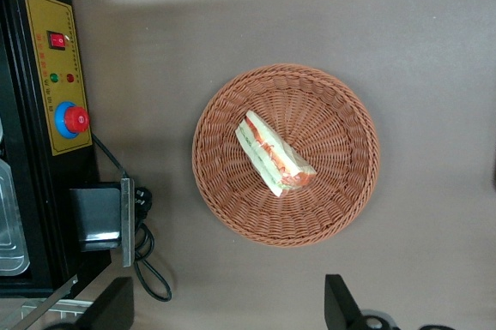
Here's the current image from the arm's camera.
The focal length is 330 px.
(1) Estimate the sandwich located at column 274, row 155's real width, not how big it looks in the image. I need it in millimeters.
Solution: 59mm.
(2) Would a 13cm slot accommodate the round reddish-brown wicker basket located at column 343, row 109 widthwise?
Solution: Nope.
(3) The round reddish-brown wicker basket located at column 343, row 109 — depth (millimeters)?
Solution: 518mm.
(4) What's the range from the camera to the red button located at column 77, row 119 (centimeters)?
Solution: 51.8cm.
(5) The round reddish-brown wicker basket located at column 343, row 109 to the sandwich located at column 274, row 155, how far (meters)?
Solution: 0.138m.
